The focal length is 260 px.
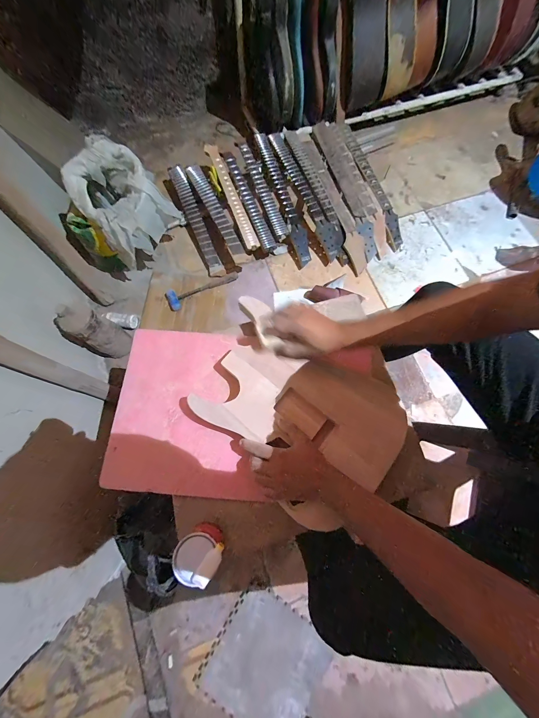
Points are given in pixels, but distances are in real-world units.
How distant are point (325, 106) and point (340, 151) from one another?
0.19 m

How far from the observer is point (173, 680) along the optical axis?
0.71 m

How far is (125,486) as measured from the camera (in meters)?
0.49

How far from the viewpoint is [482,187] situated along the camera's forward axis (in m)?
1.23

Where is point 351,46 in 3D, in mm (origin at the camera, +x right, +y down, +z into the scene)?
(325, -1242, 1016)

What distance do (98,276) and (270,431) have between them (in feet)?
2.98

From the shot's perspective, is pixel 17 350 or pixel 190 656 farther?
pixel 190 656

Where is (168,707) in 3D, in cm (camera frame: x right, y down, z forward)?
(-27.4, 94.3, 69.2)

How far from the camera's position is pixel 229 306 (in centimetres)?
102.6

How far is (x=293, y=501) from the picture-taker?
44.5 cm

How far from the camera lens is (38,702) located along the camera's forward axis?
0.70m

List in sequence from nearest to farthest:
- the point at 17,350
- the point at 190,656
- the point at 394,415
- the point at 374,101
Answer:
the point at 394,415, the point at 17,350, the point at 190,656, the point at 374,101

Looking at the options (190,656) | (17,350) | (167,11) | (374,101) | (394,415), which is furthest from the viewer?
(374,101)

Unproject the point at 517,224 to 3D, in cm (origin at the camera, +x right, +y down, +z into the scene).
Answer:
(113.3, -61.6, 116.9)

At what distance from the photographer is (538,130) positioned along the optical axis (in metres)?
1.25

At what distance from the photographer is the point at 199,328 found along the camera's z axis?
3.302ft

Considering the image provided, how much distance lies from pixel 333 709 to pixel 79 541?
838 mm

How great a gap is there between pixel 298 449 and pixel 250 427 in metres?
0.10

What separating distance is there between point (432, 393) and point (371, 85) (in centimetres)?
137.1

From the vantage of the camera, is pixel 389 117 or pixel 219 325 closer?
pixel 219 325

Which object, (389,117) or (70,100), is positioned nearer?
(70,100)

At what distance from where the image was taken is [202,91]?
1248mm

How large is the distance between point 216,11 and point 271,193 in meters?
0.70
